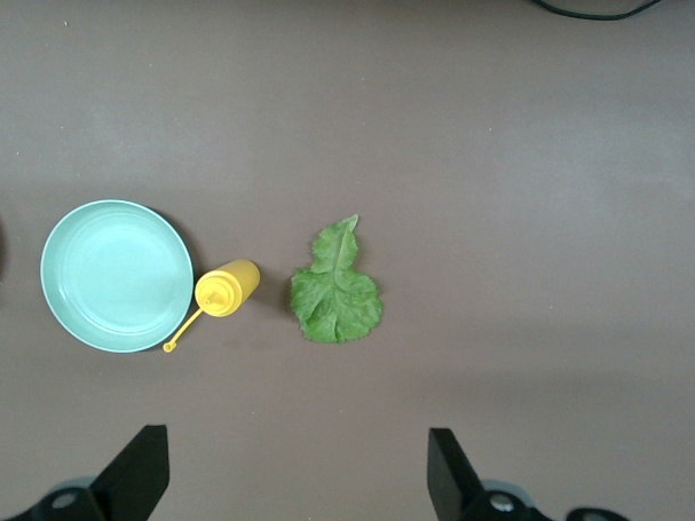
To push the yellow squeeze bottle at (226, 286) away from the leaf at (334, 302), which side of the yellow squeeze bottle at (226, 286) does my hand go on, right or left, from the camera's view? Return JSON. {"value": "right"}
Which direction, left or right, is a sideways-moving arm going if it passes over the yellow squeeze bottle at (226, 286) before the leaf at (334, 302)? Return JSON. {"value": "right"}
